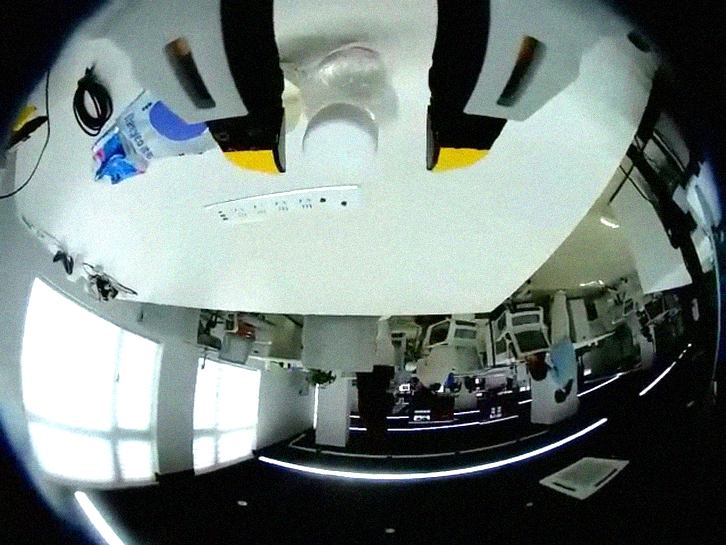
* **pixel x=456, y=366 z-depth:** 232 cm
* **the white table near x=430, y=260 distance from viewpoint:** 50 cm
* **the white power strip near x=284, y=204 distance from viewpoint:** 36 cm
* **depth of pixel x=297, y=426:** 533 cm
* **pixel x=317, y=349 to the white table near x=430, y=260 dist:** 113 cm
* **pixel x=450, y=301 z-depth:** 73 cm
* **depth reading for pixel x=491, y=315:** 301 cm
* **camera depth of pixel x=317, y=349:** 144 cm
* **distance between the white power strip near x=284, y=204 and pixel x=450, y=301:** 59 cm
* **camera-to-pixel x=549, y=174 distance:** 25 cm
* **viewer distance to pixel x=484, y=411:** 248 cm
